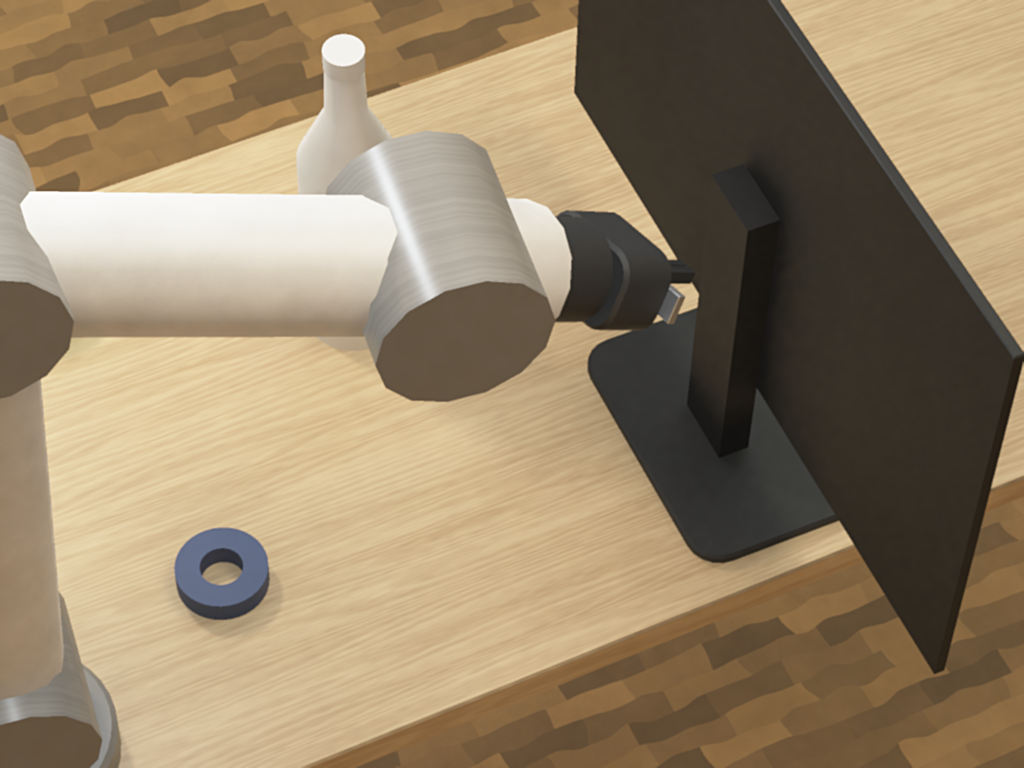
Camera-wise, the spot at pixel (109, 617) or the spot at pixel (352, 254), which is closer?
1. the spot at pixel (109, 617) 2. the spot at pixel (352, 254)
2. the spot at pixel (352, 254)
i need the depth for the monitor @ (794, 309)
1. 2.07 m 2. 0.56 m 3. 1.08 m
1. 2.07 m
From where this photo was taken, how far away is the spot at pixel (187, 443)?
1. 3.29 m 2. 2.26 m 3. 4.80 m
2. 2.26 m
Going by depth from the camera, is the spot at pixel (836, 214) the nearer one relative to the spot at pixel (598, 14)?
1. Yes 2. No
1. Yes
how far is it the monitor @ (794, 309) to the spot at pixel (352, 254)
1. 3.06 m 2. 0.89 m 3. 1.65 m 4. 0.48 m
4. 0.48 m
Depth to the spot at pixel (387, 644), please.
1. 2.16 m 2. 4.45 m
1. 2.16 m
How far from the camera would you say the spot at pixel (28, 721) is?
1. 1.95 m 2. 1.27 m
1. 1.95 m
